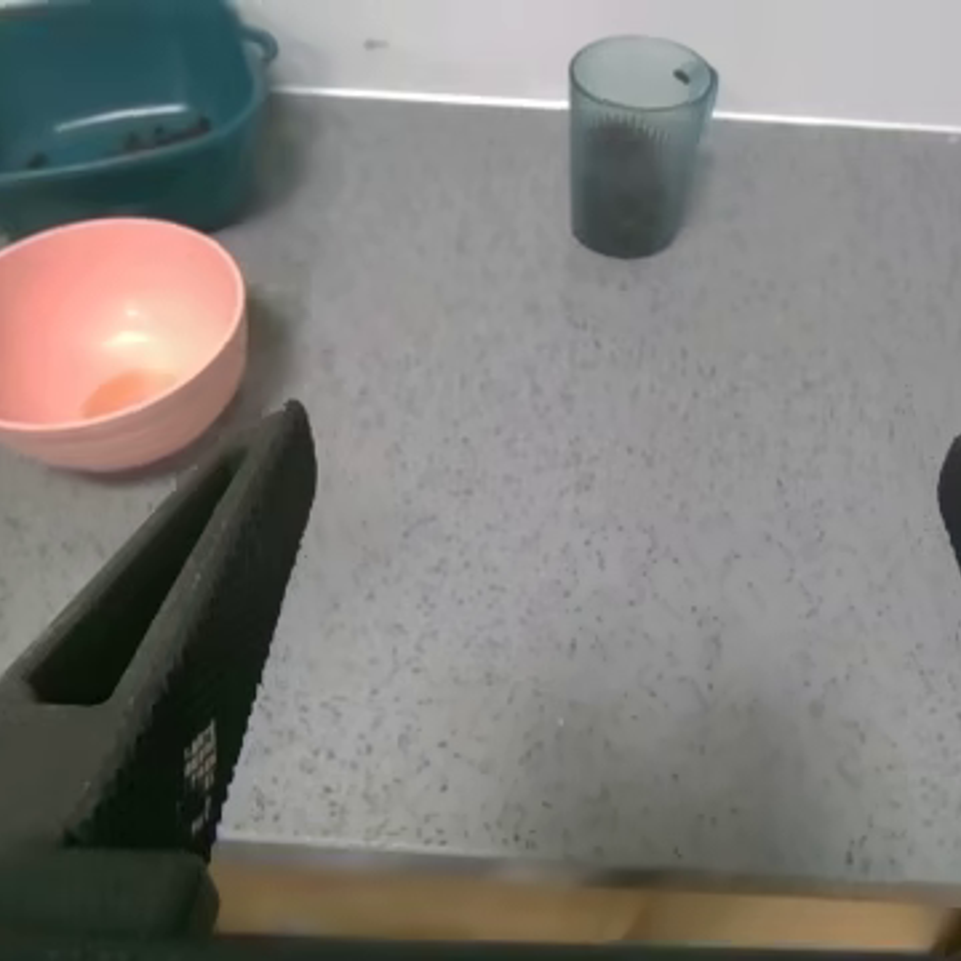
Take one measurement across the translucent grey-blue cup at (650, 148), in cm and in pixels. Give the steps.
Physical span ≈ 7.3 cm
Edges: (572, 148), (695, 148)
Span in pixels = 695 - 572 = 123 px
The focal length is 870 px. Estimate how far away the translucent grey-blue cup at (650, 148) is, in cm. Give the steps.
Distance = focal length × physical span / span in pixels = 870 × 7.3 / 123 = 51.6 cm
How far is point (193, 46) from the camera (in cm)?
61.1
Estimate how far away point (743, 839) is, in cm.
34.5
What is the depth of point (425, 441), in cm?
46.7
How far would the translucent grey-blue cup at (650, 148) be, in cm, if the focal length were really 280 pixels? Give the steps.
Distance = focal length × physical span / span in pixels = 280 × 7.3 / 123 = 16.6 cm
